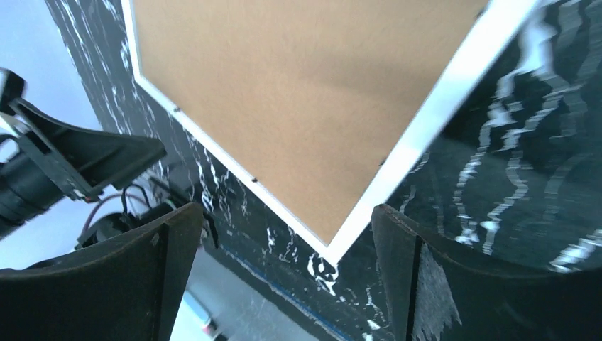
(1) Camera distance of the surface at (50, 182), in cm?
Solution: Roughly 29.6 centimetres from the viewpoint.
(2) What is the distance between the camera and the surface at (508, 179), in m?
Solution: Roughly 0.164 metres from the viewpoint.
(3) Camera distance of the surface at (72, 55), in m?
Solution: Approximately 0.560 metres.
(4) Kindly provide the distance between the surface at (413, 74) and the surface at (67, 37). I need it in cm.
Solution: 61.9 centimetres or so.
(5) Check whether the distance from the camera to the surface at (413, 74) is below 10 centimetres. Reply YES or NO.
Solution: NO
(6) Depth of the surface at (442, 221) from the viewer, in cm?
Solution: About 20.3 centimetres from the camera.
